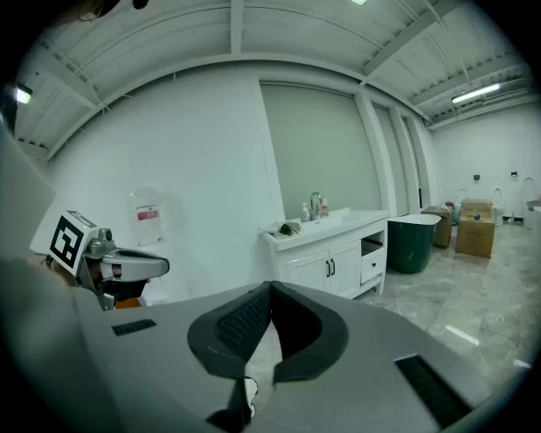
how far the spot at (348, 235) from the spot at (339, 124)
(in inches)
Roughly 62.7 in.
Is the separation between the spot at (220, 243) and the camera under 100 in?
Yes.
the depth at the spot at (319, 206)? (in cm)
It's about 123.5 cm away.
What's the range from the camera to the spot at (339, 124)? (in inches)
Roughly 57.9 in from the viewpoint.
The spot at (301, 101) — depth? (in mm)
The depth is 1346 mm.
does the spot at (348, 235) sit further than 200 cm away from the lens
No.
